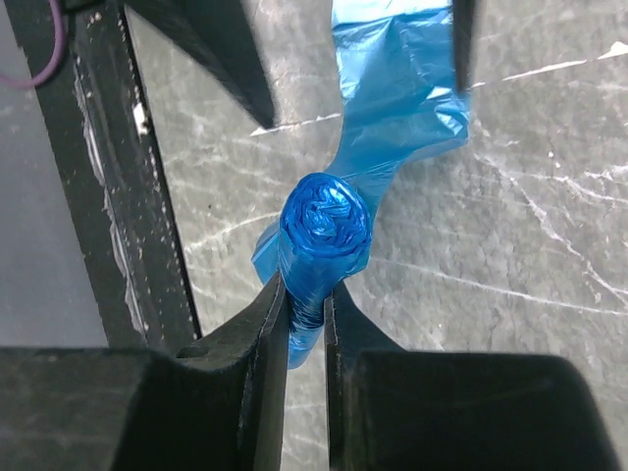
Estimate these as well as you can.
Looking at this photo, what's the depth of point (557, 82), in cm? 31.3 centimeters
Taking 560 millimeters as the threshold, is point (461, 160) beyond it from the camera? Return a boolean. False
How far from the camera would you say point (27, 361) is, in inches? 1.3 inches
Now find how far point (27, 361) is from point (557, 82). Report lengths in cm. 38.0 centimeters
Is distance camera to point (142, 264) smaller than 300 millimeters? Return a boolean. False
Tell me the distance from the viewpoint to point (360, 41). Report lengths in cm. 33.6 centimeters
